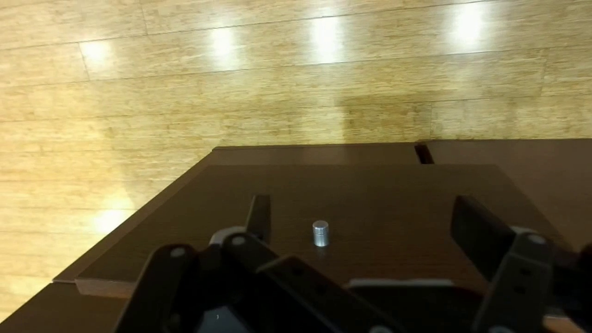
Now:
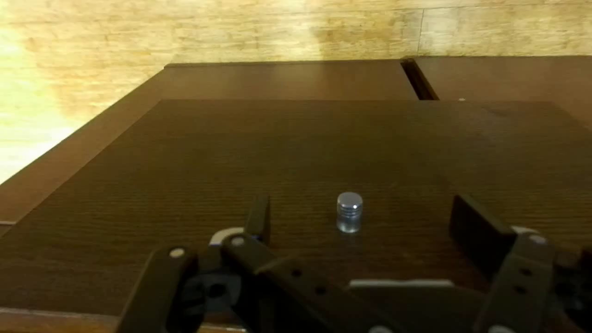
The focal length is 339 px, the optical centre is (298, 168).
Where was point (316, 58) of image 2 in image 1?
[340, 141]
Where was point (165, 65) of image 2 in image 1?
[213, 148]
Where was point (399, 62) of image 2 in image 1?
[413, 144]
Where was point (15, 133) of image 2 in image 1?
[85, 202]
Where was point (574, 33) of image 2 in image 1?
[574, 119]
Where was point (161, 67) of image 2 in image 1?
[209, 149]
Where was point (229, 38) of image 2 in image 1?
[266, 126]
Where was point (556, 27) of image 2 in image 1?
[556, 115]
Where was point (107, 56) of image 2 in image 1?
[167, 141]
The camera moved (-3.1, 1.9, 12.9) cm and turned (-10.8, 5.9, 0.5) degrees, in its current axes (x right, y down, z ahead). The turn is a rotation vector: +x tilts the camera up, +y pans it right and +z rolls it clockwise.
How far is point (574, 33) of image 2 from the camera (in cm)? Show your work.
Match in image 1: (574, 119)
Lens distortion: small
Without the rotation = (574, 119) rotated by (10.8, -5.9, -0.5) degrees = (530, 55)
Disparity in x = 530 - 574 = -44 px
Pixels from centre = 530 - 298 = 232 px
Depth = (focal length × move right - pixels from centre × move ahead) / disparity = (339 × (-3.1) - 232 × 12.9) / (-44) = (-1050.9 - 2992.8) / (-44) = -4043.7 / (-44) = 91.9 cm
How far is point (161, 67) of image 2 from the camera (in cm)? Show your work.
Match in image 1: (209, 149)
Lens distortion: small
Without the rotation = (209, 149) rotated by (10.8, -5.9, -0.5) degrees = (167, 83)
Disparity in y = 83 - 67 = 16 px
Pixels from centre = 83 - 168 = -85 px
Depth = (focal length × move down - pixels from centre × move ahead) / disparity = (339 × 1.9 - (-85) × 12.9) / 16 = (644.1 - (-1096.5)) / 16 = 1740.6 / 16 = 108.8 cm
